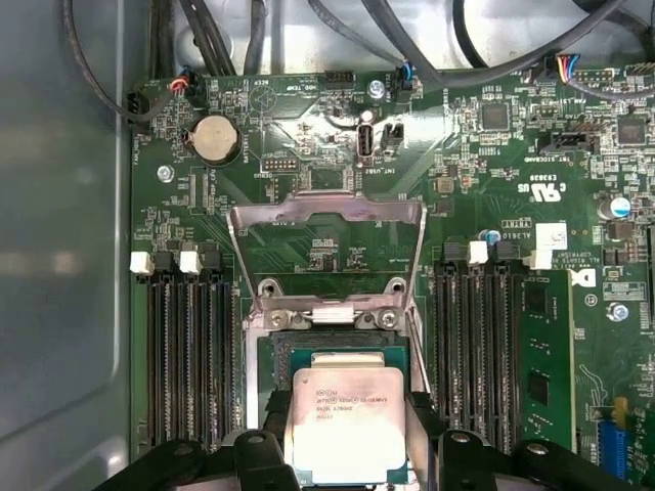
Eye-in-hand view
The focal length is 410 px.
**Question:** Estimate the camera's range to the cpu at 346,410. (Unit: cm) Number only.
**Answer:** 15

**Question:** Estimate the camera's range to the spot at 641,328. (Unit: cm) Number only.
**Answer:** 17

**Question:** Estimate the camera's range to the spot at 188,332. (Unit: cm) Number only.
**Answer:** 18

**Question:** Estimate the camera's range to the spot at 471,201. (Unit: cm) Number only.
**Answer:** 18

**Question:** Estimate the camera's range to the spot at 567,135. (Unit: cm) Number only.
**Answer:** 16

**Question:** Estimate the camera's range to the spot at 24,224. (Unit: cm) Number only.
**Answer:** 12

